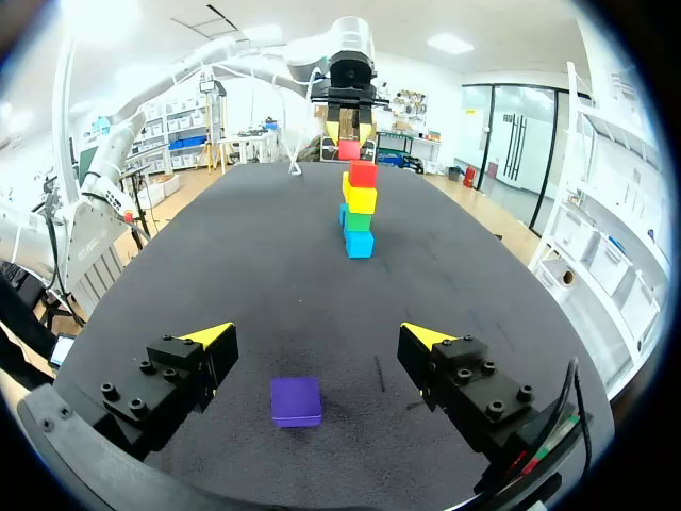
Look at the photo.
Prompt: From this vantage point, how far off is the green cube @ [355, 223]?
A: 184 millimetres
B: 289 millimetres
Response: B

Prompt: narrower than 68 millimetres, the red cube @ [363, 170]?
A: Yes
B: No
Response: A

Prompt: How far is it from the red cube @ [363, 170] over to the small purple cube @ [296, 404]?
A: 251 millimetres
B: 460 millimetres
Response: A

